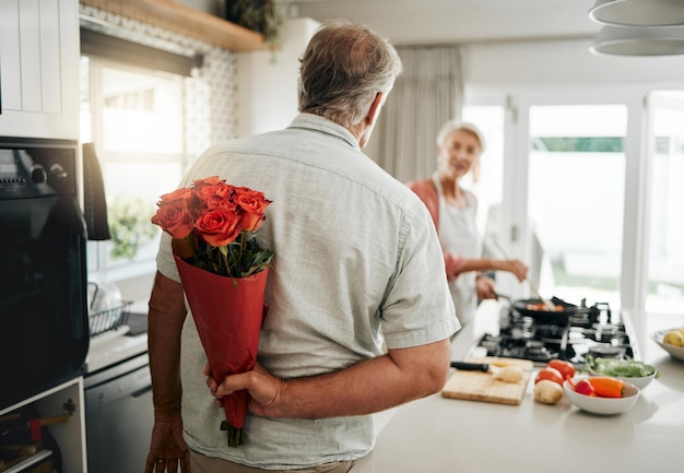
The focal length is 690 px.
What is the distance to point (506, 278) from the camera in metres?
4.81

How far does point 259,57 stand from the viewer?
434 cm

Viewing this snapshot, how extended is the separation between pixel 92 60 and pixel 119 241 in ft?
3.00

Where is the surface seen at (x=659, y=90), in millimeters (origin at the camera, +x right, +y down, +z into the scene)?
(1989, -917, 4320)

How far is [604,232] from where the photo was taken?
4.59m

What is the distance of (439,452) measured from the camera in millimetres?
1481

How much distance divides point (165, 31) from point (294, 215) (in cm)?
277

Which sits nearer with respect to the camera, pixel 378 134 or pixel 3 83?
pixel 3 83

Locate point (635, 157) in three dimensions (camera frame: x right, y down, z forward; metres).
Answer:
(1.89, -0.51, 4.45)

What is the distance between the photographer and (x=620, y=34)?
84.4 inches

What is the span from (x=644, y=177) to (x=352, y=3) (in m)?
2.28

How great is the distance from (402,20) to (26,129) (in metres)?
3.29

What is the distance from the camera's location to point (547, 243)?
15.6 feet

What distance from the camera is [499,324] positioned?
2709 mm

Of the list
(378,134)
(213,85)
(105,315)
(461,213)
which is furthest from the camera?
(378,134)

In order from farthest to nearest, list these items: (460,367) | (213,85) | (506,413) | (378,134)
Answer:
(378,134), (213,85), (460,367), (506,413)

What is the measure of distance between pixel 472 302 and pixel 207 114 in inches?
76.3

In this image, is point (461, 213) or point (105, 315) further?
point (461, 213)

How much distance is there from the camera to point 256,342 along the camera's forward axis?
1246mm

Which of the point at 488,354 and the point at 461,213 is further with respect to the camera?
the point at 461,213

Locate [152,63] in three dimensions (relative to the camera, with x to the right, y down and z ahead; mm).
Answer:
(-982, -894, 3572)

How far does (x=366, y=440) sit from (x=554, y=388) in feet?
2.05

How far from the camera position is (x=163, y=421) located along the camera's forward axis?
5.14 feet
